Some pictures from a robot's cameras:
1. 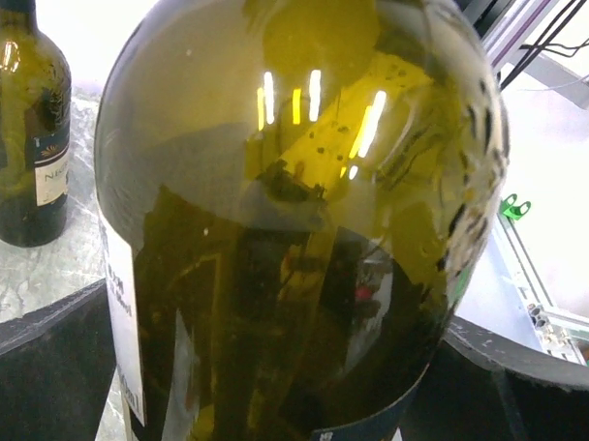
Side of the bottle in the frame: left.
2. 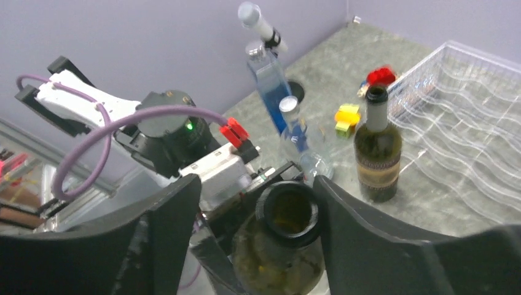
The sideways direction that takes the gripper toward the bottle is right.
